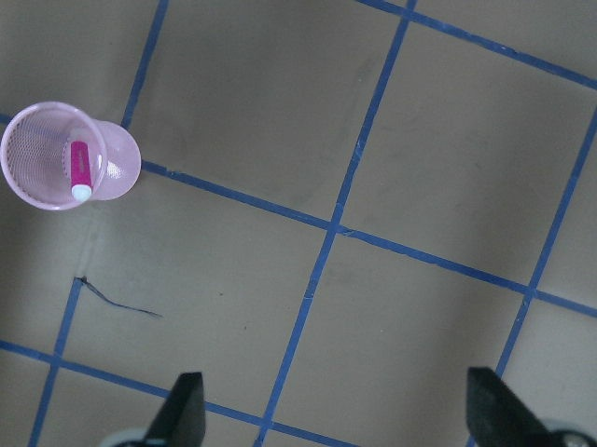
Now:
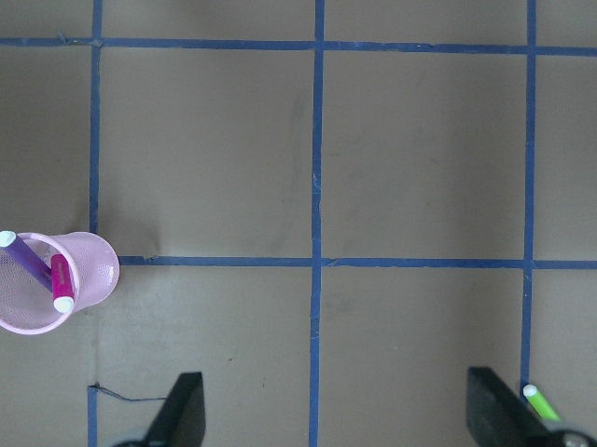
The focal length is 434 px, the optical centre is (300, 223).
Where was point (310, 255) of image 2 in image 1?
[329, 218]
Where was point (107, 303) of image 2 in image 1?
[118, 202]
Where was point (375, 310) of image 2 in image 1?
[373, 290]
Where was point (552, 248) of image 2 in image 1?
[558, 284]
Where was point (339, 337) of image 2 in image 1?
[331, 305]
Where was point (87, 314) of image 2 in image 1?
[94, 207]
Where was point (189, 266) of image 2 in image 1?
[209, 192]
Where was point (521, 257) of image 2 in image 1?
[527, 283]
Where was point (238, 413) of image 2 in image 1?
[212, 346]
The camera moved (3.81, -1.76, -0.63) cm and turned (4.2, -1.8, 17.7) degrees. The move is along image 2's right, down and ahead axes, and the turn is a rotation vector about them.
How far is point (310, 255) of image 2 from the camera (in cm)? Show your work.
Match in image 1: (329, 218)
Lens distortion: small
Without the rotation = (329, 218) rotated by (-4.2, 1.8, -17.7) degrees = (345, 239)
Shift in x = 345 - 310 = 35 px
Pixels from centre = 345 - 300 = 45 px
Depth = (focal length * move right - pixels from centre * move ahead) / shift = (434 * 3.81 - 45 * (-0.63)) / 35 = (1653.54 - (-28.35)) / 35 = 1681.89 / 35 = 48.1 cm
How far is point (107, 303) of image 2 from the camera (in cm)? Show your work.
Match in image 1: (118, 202)
Lens distortion: small
Without the rotation = (118, 202) rotated by (-4.2, 1.8, -17.7) degrees = (140, 287)
Shift in x = 140 - 107 = 33 px
Pixels from centre = 140 - 300 = -160 px
Depth = (focal length * move right - pixels from centre * move ahead) / shift = (434 * 3.81 - (-160) * (-0.63)) / 33 = (1653.54 - 100.8) / 33 = 1552.74 / 33 = 47.1 cm
